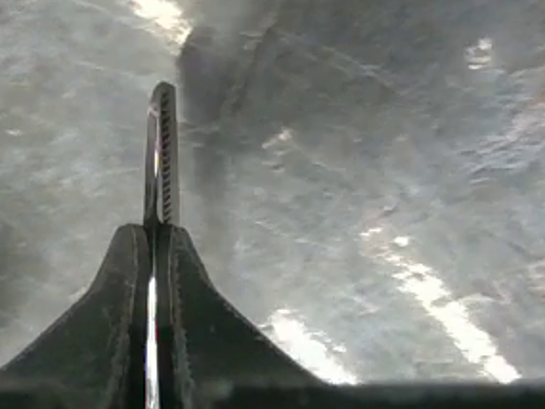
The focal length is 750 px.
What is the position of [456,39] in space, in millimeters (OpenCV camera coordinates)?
(27, -25, 115)

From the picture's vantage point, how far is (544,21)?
0.109 metres

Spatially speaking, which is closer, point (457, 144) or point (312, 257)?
point (457, 144)

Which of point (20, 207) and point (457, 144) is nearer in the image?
point (457, 144)

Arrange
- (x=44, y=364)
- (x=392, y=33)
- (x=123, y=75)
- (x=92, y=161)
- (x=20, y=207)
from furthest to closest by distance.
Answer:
(x=20, y=207) > (x=92, y=161) > (x=123, y=75) > (x=392, y=33) > (x=44, y=364)

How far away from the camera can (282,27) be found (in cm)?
12.2

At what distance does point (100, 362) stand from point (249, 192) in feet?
0.257

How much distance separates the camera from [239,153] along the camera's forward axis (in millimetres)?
148

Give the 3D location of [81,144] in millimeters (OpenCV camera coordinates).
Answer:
(-42, -13, 160)

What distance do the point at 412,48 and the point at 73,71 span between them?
6.6 centimetres

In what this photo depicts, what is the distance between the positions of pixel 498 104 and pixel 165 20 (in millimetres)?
56

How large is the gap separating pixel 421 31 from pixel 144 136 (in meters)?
0.062

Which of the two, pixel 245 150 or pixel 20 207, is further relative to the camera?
pixel 20 207

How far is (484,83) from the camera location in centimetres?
12.0

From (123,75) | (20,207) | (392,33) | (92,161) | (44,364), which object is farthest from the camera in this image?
(20,207)

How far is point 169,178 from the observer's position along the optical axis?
15.0 centimetres

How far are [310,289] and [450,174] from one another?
5.2cm

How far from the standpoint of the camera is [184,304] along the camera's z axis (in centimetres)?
10.1

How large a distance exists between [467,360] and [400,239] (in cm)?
4.1

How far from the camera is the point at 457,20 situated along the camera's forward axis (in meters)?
0.112

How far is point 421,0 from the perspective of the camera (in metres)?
0.112

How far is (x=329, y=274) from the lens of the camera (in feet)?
0.554

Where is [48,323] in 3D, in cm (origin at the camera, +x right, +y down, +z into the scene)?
(-7.1, 3.8, 23.3)
